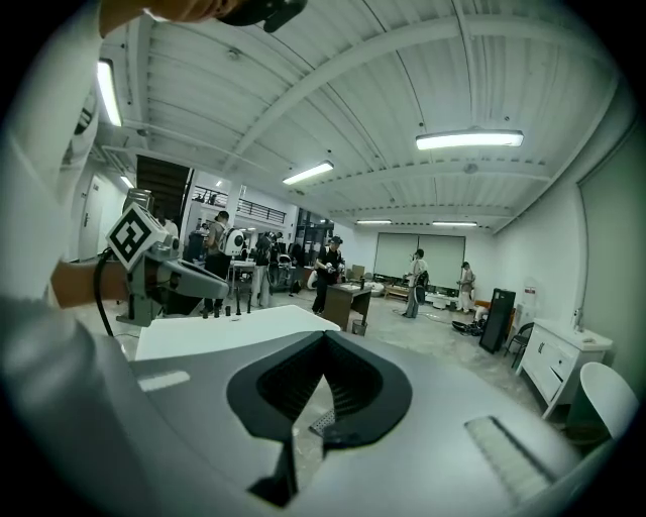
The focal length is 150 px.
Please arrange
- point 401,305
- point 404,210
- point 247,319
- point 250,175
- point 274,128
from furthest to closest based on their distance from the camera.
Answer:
point 401,305, point 404,210, point 250,175, point 274,128, point 247,319

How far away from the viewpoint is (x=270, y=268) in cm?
292.2

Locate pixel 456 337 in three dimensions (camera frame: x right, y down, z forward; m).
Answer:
(2.483, 1.601, 2.118)

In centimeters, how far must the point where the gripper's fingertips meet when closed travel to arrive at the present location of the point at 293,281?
436.3

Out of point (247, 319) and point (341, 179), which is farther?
point (341, 179)

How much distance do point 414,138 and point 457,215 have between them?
116.38 inches

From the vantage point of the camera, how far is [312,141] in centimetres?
194.9

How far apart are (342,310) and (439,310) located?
12.704ft

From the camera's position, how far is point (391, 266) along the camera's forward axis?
5221 millimetres

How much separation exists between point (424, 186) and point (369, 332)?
301.2 centimetres

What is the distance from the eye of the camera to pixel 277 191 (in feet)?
11.790

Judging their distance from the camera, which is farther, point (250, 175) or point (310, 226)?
point (310, 226)

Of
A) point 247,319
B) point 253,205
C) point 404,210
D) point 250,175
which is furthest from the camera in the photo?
point 253,205

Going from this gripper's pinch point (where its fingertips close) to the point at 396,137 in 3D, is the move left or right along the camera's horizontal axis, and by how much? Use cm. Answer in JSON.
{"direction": "right", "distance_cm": 91.8}

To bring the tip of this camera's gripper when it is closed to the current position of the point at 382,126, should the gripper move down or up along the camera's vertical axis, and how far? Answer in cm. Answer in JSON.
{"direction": "up", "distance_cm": 160.6}

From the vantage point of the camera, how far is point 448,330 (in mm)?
2467

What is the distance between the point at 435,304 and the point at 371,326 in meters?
3.284

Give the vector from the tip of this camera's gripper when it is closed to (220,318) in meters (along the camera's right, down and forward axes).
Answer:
(-0.883, 0.492, 0.954)

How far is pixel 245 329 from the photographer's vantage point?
1030mm

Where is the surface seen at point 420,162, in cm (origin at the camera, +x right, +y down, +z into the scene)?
(147.3, -144.1, 192.8)

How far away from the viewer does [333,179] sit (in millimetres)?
3057

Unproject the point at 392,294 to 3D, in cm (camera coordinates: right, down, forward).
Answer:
(246.5, 152.0, 530.0)

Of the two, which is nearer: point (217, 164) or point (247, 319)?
point (247, 319)

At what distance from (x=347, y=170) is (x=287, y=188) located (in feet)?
5.959

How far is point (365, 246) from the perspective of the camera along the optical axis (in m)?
5.287

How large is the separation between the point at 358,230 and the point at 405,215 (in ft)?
5.829

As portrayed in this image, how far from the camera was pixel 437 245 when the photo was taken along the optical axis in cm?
443.9
